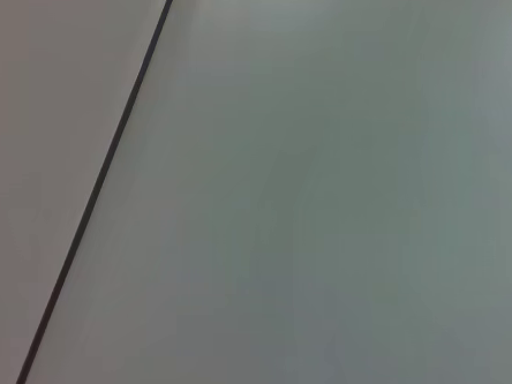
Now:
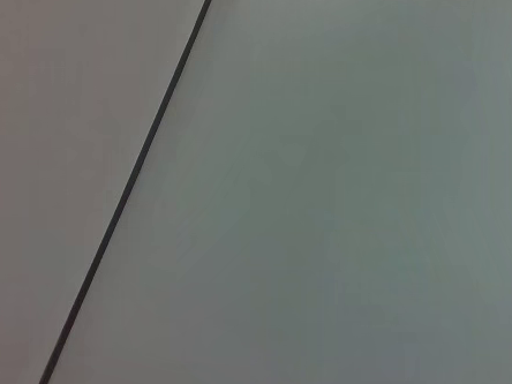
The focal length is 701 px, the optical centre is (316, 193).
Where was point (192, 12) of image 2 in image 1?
[139, 50]
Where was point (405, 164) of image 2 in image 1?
[370, 196]
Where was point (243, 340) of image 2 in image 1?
out of view
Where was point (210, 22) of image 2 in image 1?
[160, 60]
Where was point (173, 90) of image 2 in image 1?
[123, 132]
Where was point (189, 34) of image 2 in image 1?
[138, 72]
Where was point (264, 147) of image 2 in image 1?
[223, 186]
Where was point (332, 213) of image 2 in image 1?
[298, 252]
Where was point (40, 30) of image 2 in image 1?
out of view
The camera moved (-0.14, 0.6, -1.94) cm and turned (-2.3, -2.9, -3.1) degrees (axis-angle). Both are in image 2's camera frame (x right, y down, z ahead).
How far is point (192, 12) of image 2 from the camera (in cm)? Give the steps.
In image 1: (139, 50)
Lens distortion: small
Corrected for the turn = (139, 50) rotated by (2.3, 2.9, 3.1) degrees = (184, 14)
Shift in x = 184 - 192 = -8 px, too small to triangulate
Estimated depth: about 48.4 cm
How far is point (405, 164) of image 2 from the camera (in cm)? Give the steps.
In image 1: (370, 196)
Lens distortion: small
Corrected for the turn = (370, 196) rotated by (2.3, 2.9, 3.1) degrees = (406, 172)
Shift in y = 172 - 164 = 8 px, too small to triangulate
Estimated depth: about 52.8 cm
